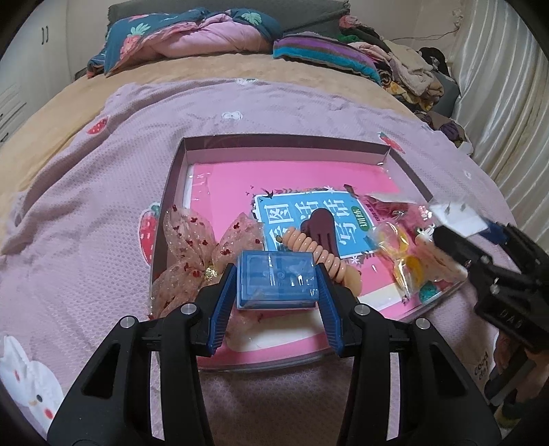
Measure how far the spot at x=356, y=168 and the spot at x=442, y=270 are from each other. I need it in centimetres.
around 18.5cm
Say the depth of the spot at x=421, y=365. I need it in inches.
around 1.6in
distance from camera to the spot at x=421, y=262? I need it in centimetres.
around 17.7cm
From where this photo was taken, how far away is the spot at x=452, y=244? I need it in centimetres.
around 11.1cm
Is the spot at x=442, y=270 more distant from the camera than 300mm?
nope
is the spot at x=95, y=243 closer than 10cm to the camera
nope
